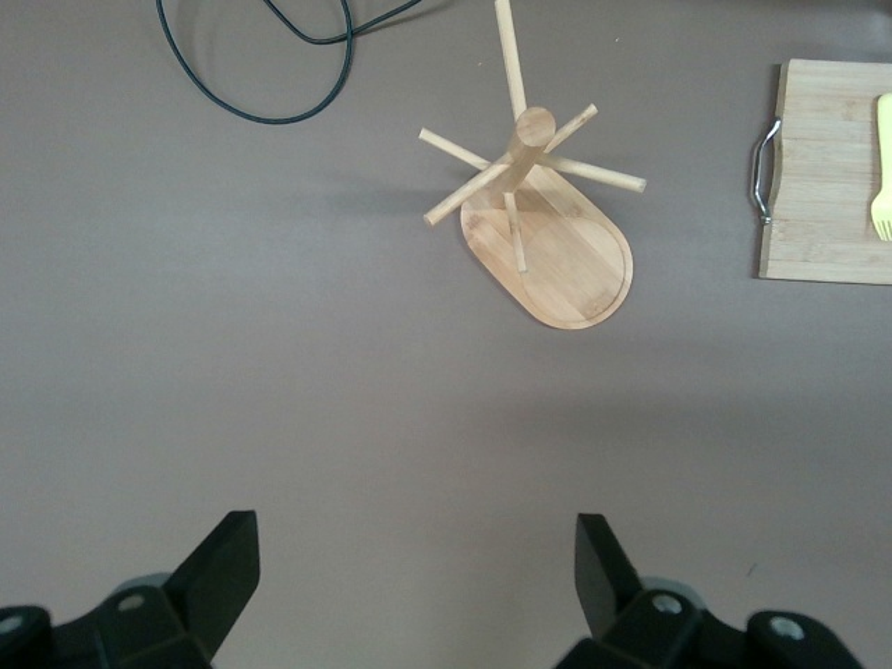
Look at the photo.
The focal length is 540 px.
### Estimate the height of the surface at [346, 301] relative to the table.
0.0 inches.

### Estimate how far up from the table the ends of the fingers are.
18.8 inches.

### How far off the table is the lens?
24.9 inches.

